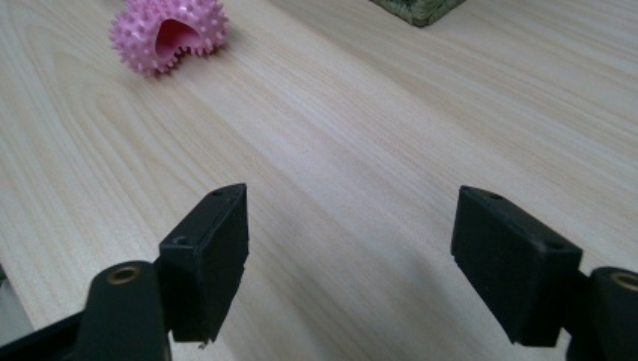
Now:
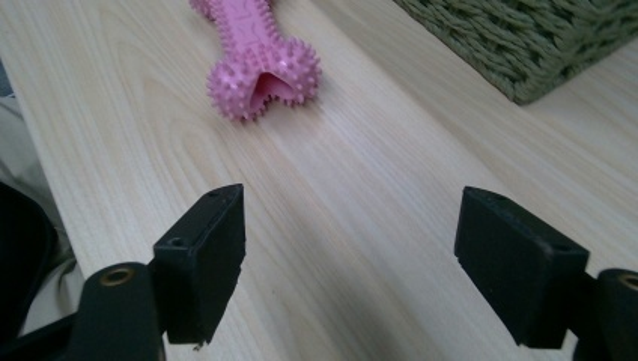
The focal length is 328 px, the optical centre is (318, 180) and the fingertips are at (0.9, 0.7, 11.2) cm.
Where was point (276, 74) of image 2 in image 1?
[177, 18]
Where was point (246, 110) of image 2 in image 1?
[154, 59]
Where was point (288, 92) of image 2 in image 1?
[195, 39]
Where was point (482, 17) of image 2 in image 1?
out of view
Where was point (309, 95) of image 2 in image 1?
[217, 41]
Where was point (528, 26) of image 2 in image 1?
out of view
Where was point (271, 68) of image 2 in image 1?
[172, 13]
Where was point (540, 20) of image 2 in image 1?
out of view
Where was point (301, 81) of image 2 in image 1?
[204, 24]
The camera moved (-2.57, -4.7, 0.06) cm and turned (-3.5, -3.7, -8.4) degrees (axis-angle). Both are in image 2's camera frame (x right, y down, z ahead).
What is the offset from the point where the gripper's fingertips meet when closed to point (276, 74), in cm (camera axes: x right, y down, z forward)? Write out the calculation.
Same point in image 1: (177, 18)
Lens distortion: small
With the camera's turn undone = (177, 18) rotated by (3.5, 3.7, 8.4) degrees = (224, -21)
Disparity in y = -21 - 74 = -95 px
Pixels from centre = -21 - 180 = -201 px
Depth = (focal length * move down - pixels from centre * move ahead) / disparity = (328 * (-4.7) - (-201) * 0.06) / (-95) = (-1541.6 - (-12.06)) / (-95) = -1529.54 / (-95) = 16.1 cm
Right of the camera = (x - centre x) * depth / focal length = (276 - 318) * 16.1 / 328 = -2.1 cm
Down from the camera = (y - centre y) * depth / focal length = (74 - 180) * 16.1 / 328 = -5.2 cm
From the fingertips = (right, down, depth) - fingertips = (-2.1, -5.2, 16.1) - (0.9, 0.7, 11.2) = (-3.0, -5.9, 4.9) cm
Between the fingers? no
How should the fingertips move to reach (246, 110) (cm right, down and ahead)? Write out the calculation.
Same point in image 1: (154, 59)
Lens distortion: small
With the camera's turn undone = (154, 59) rotated by (3.5, 3.7, 8.4) degrees = (196, 18)
Disparity in y = 18 - 110 = -92 px
Pixels from centre = 18 - 180 = -162 px
Depth = (focal length * move down - pixels from centre * move ahead) / disparity = (328 * (-4.7) - (-162) * 0.06) / (-92) = (-1541.6 - (-9.72)) / (-92) = -1531.88 / (-92) = 16.7 cm
Right of the camera = (x - centre x) * depth / focal length = (246 - 318) * 16.7 / 328 = -3.7 cm
Down from the camera = (y - centre y) * depth / focal length = (110 - 180) * 16.7 / 328 = -3.6 cm
From the fingertips = (right, down, depth) - fingertips = (-3.7, -3.6, 16.7) - (0.9, 0.7, 11.2) = (-4.6, -4.3, 5.5) cm
Between the fingers? no
